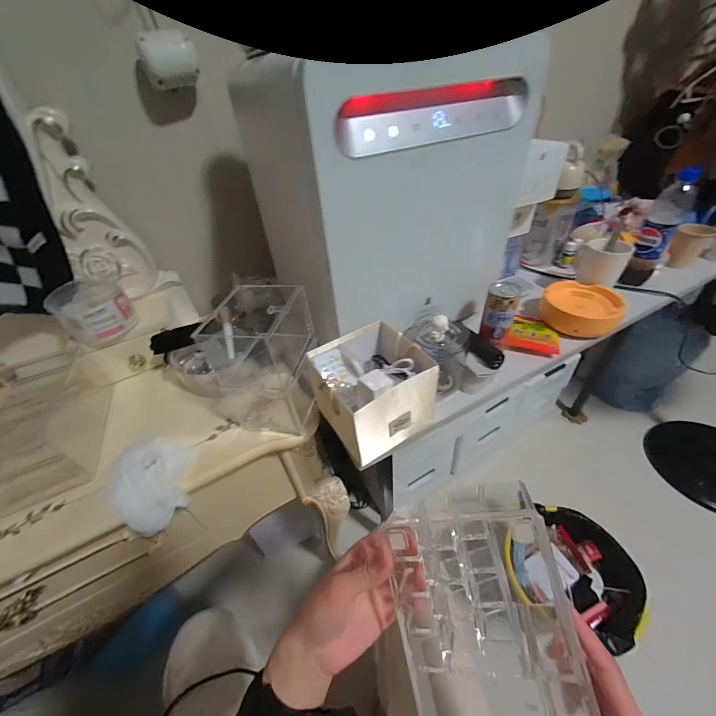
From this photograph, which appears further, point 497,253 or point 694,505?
point 694,505

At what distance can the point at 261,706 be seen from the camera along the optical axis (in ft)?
0.830

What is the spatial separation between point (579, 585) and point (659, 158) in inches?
54.32

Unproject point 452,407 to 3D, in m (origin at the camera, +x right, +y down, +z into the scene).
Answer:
(0.153, 0.081, 0.510)

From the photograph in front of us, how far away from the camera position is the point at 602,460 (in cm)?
121.1

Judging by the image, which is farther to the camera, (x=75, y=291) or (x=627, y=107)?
(x=627, y=107)

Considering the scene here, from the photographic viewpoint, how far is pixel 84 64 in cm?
49.6

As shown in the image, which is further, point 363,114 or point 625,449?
point 625,449

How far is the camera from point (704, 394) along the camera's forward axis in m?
1.055

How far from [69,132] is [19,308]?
12.42 inches

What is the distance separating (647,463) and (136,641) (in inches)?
66.63

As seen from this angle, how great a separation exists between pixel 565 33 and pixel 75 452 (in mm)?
1807

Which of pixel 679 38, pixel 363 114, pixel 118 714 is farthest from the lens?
pixel 679 38

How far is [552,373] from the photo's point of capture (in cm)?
109.7

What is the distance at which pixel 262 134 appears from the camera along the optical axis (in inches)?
21.36

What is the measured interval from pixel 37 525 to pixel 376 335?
533mm

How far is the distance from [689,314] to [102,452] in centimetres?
163.1

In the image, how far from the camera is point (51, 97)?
19.03 inches

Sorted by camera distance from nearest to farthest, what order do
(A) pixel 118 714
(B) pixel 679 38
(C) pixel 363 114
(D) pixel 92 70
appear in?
1. (C) pixel 363 114
2. (D) pixel 92 70
3. (A) pixel 118 714
4. (B) pixel 679 38

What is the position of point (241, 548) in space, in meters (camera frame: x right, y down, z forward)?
(-0.357, 0.582, 0.962)

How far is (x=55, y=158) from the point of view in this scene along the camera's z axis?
51.2cm

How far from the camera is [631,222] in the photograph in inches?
33.71

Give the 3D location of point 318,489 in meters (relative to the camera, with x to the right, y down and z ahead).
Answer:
(-0.079, 0.262, 0.626)
